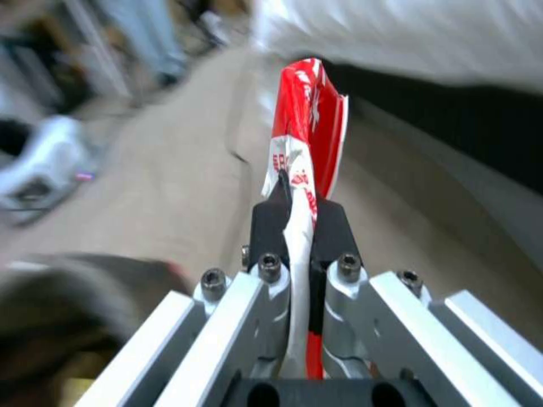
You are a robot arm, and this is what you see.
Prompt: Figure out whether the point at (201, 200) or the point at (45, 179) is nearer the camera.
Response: The point at (201, 200)

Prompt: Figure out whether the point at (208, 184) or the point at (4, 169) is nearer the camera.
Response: The point at (208, 184)

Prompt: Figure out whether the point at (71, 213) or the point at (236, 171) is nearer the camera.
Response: The point at (236, 171)

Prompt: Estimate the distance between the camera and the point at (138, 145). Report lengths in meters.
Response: 1.58 m

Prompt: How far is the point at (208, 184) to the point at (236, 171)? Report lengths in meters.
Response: 0.12 m

